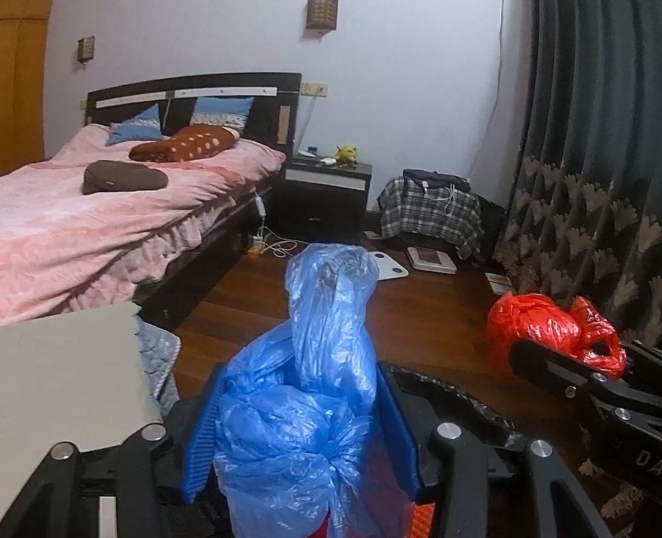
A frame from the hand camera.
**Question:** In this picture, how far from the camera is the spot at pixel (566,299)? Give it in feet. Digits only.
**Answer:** 3.6

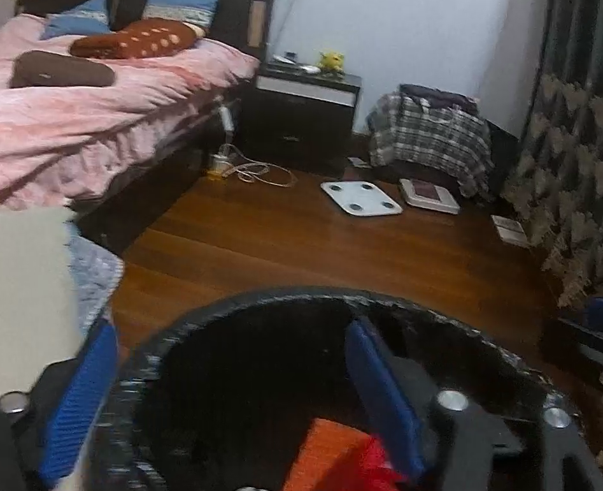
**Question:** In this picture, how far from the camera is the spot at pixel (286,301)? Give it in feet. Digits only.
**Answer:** 1.1

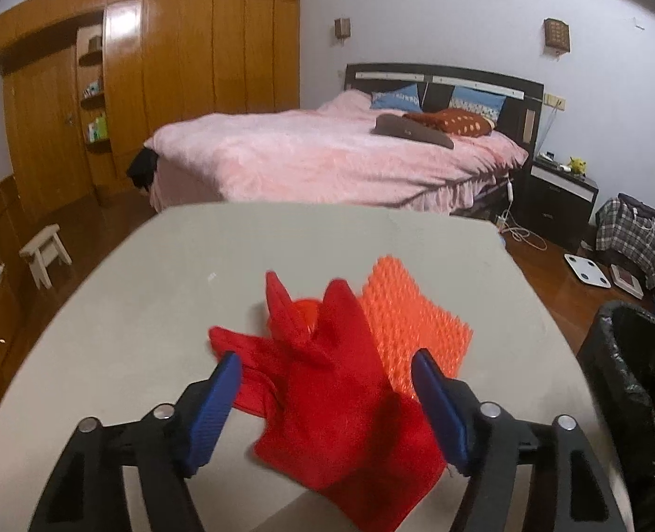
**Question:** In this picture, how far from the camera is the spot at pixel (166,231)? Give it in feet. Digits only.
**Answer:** 1.3

